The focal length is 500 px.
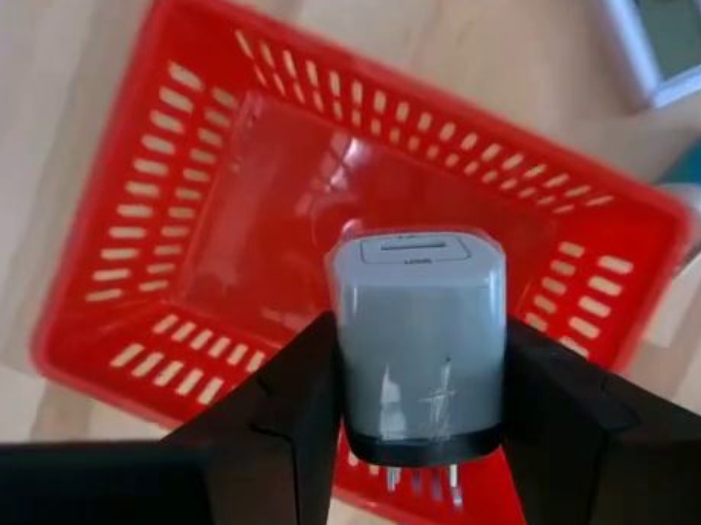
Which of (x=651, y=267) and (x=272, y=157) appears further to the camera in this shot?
(x=272, y=157)

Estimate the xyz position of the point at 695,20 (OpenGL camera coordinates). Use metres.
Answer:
(0.119, 0.083, -0.161)

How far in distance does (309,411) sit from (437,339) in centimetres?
2.6

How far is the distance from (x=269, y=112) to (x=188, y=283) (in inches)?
2.85

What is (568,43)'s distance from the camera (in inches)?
6.98

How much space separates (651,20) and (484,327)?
0.482 ft

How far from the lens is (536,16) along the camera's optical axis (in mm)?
177

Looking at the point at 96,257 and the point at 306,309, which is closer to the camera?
the point at 96,257

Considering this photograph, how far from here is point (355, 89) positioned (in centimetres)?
14.3

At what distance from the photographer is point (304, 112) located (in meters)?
0.182

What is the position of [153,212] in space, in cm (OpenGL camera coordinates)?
(-6.4, 1.6, -16.5)

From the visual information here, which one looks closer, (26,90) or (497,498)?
(497,498)

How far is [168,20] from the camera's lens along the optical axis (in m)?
0.131

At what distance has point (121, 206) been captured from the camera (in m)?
0.150

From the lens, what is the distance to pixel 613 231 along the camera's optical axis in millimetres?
150

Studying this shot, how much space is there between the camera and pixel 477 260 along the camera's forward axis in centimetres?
8.7

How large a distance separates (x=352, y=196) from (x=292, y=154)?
27 millimetres

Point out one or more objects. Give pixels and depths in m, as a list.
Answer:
- white charger block [416, 334]: 0.083 m
- red tray [196, 212]: 0.187 m
